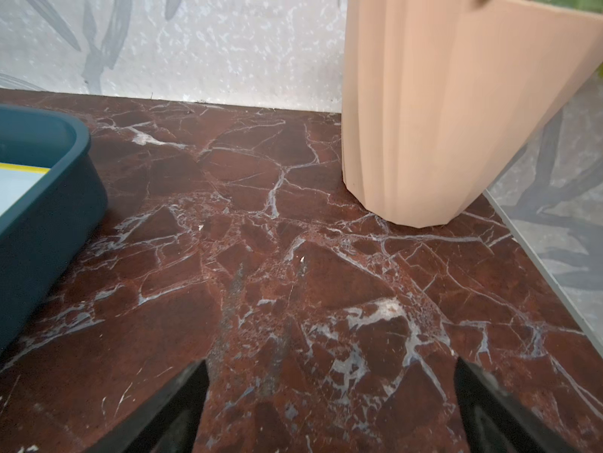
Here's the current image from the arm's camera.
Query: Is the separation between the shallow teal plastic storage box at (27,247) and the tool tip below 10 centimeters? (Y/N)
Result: N.
